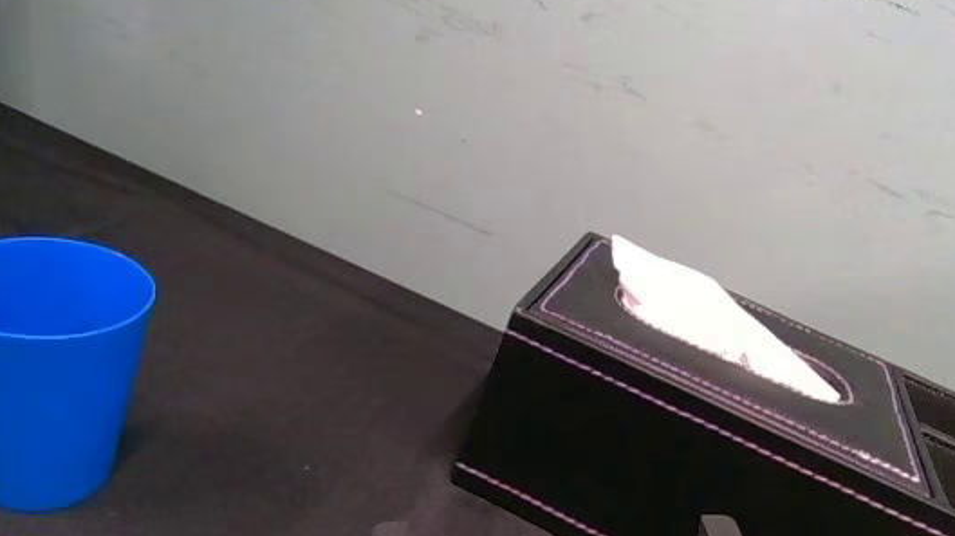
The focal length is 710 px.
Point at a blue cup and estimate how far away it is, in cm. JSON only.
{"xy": [38, 322], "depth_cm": 25.6}
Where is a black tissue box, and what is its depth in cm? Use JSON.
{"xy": [905, 499], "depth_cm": 25.5}
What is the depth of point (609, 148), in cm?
64.3
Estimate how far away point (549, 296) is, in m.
0.303
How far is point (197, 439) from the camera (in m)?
0.301
